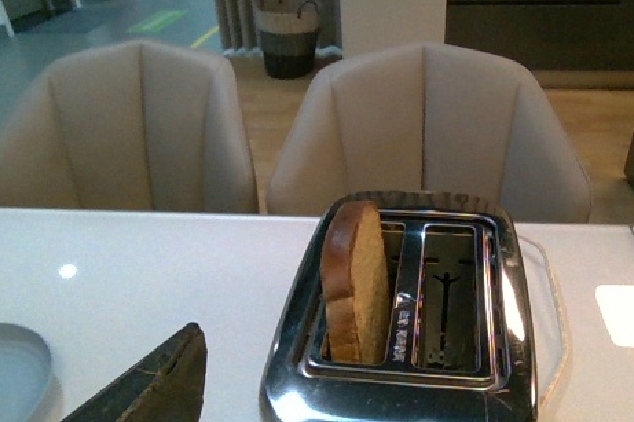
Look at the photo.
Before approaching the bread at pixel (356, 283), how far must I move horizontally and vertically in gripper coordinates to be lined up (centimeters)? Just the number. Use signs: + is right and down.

(-2.6, 12.6)

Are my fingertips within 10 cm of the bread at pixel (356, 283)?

nope

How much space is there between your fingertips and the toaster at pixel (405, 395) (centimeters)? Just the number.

19.7

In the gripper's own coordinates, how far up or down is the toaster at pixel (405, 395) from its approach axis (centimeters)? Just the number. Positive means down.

15.1

